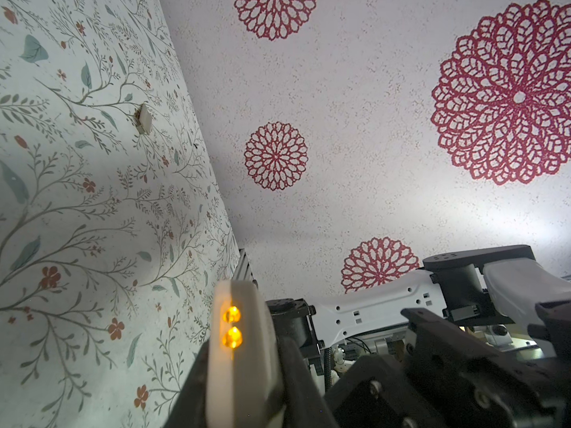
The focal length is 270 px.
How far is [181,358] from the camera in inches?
12.11

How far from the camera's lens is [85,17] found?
0.28 metres

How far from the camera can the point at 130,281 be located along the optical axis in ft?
0.82

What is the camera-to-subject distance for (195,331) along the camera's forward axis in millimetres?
356

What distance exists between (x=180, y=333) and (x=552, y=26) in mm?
946

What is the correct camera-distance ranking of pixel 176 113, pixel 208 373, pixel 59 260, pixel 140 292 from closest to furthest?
pixel 208 373 < pixel 59 260 < pixel 140 292 < pixel 176 113

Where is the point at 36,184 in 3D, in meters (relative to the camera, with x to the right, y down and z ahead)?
(-0.183, -0.020, 0.171)

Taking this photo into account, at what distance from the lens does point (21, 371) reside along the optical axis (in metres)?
0.14

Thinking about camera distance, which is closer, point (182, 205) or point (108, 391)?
point (108, 391)

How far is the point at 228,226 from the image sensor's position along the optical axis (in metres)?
0.65

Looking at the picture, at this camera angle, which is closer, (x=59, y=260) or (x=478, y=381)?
(x=478, y=381)

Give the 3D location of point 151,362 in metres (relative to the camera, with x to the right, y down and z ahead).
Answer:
(-0.133, 0.138, 0.253)

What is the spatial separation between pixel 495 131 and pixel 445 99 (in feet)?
0.45

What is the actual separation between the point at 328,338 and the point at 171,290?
241 millimetres

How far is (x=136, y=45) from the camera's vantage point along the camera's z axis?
398 millimetres

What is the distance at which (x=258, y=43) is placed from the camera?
65.5 cm

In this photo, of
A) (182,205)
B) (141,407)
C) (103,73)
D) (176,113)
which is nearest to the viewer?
(141,407)

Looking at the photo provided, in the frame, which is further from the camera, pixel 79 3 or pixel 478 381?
pixel 79 3

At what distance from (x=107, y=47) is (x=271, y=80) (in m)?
0.43

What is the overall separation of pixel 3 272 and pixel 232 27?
698 mm

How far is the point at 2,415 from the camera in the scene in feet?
0.41

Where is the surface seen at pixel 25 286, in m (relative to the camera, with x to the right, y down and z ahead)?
(-0.165, 0.043, 0.149)

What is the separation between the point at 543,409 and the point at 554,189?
0.84 meters
